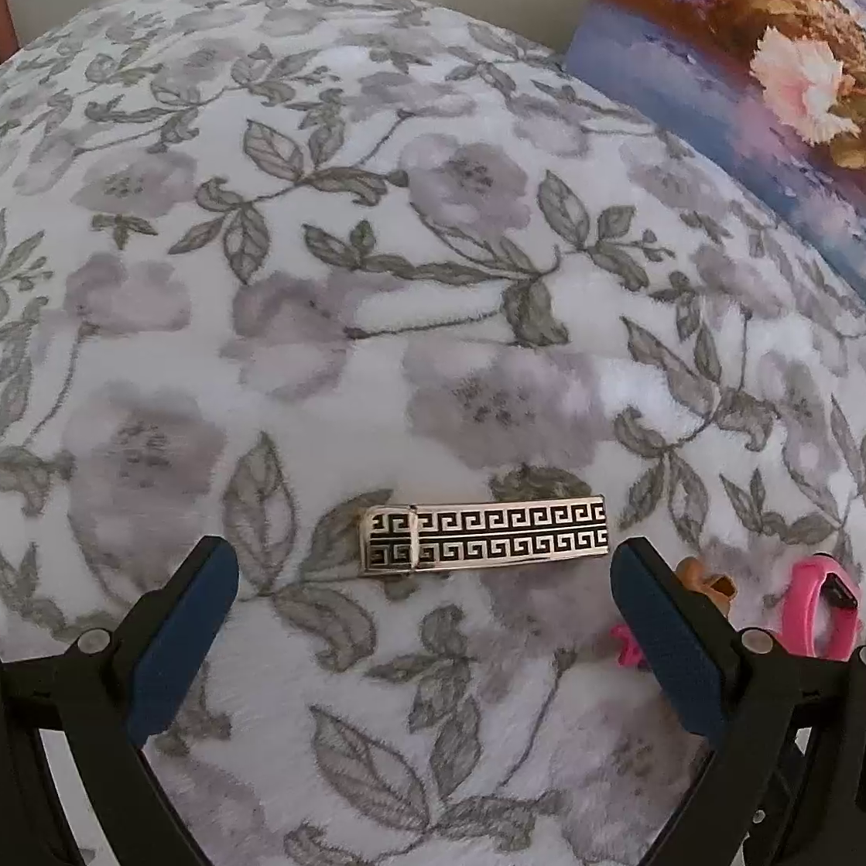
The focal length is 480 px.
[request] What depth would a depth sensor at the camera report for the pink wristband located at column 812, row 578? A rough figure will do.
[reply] The z-distance from the camera to the pink wristband located at column 812, row 578 is 6 inches.
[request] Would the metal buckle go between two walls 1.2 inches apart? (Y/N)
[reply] Y.
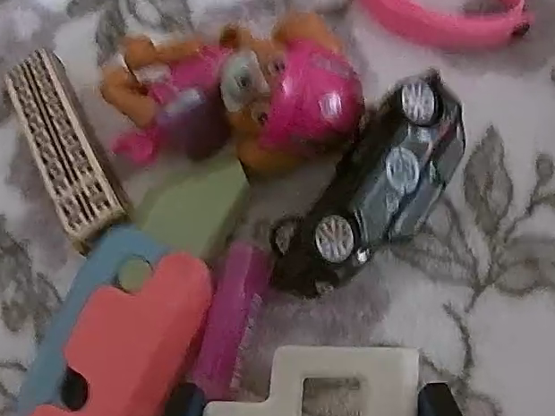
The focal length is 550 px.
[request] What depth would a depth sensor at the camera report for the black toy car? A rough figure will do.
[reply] The z-distance from the camera to the black toy car is 5 inches.
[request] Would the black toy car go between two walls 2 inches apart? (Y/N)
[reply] Y.
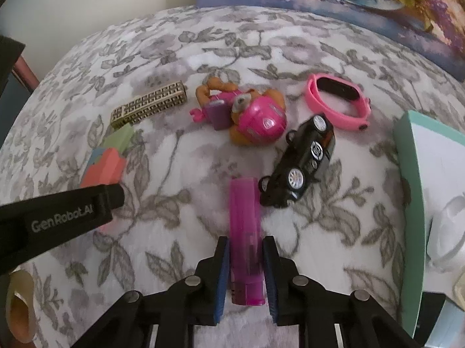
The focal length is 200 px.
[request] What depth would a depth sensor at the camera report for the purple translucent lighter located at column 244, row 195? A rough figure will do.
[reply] The z-distance from the camera to the purple translucent lighter located at column 244, row 195 is 5 inches.
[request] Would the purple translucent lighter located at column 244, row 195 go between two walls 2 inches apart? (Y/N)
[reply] Y.
